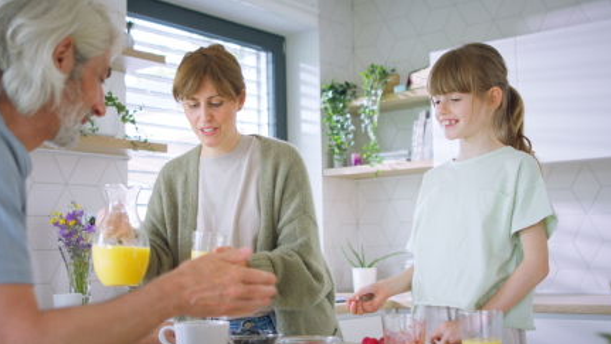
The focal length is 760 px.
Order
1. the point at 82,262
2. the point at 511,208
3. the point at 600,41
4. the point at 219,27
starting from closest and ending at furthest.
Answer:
the point at 511,208 → the point at 82,262 → the point at 600,41 → the point at 219,27

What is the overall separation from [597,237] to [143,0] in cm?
254

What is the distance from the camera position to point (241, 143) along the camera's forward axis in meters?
2.23

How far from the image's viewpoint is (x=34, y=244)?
2.96 m

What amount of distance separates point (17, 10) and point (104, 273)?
0.59m

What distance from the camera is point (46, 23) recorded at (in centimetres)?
113

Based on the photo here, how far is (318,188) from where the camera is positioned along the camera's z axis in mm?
4484

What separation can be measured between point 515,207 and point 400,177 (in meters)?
2.62

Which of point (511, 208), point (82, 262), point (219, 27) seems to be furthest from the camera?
point (219, 27)

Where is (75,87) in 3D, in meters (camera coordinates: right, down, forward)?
(-0.37, -0.14, 1.21)

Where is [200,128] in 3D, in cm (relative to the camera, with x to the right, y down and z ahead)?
(-30, -12, 215)

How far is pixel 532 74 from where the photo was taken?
12.0 feet

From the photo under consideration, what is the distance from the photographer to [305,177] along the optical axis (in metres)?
2.14

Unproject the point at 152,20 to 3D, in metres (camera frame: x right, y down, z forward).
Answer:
(-0.78, -0.77, 3.90)

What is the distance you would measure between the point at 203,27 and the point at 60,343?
3.39 meters

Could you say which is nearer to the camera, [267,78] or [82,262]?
[82,262]

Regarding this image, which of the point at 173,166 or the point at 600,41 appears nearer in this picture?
the point at 173,166

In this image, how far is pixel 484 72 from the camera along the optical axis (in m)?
2.05

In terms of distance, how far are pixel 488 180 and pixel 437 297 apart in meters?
0.33

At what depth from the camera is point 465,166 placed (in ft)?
6.81

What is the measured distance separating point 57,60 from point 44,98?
0.22ft

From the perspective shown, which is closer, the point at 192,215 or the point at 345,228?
the point at 192,215

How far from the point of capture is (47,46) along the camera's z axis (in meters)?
1.12
